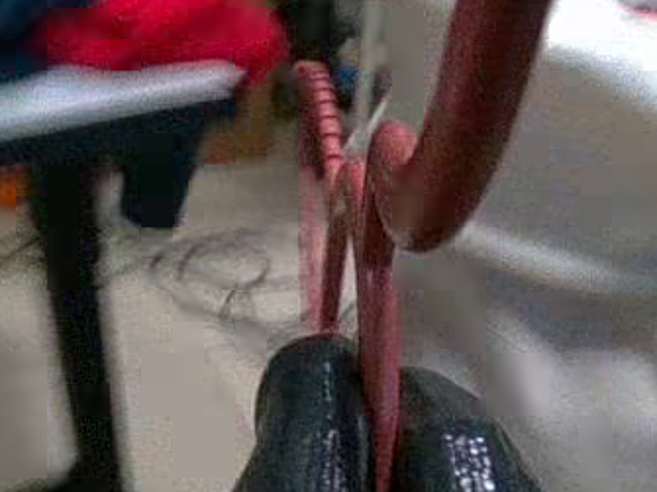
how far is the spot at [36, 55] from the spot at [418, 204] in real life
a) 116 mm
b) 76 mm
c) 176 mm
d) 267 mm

d

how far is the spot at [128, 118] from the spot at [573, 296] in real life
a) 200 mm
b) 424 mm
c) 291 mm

a

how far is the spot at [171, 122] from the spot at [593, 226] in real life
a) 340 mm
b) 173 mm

b

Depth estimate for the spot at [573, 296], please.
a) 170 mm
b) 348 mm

b

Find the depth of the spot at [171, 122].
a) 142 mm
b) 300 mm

b

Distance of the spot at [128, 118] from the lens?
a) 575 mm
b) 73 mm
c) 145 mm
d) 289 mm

d

